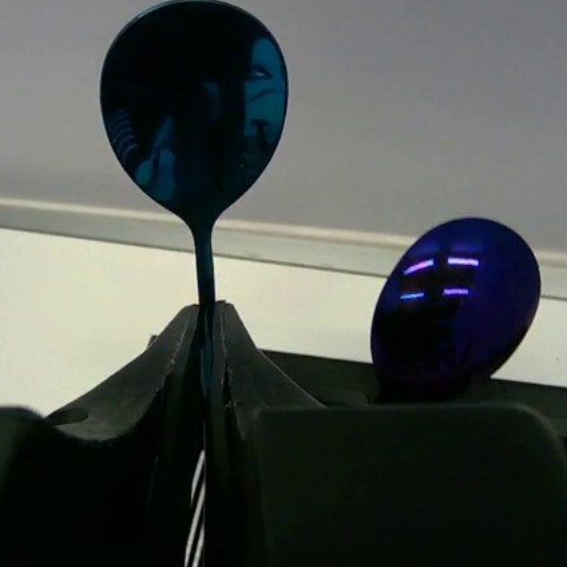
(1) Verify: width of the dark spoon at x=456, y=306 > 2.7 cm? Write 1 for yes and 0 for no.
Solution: 1
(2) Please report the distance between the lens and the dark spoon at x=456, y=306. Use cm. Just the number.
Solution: 13.7
